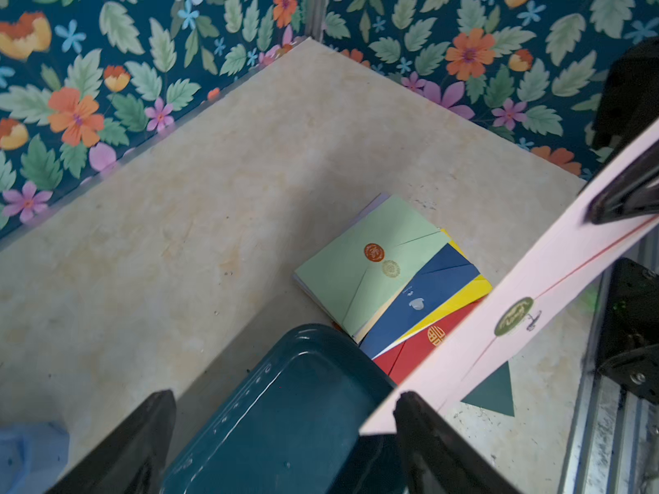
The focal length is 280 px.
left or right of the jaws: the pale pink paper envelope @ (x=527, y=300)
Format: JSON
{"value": "right"}
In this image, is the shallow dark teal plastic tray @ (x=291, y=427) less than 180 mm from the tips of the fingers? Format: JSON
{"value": false}
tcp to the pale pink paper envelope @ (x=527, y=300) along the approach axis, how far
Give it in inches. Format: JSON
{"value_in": 2.9}
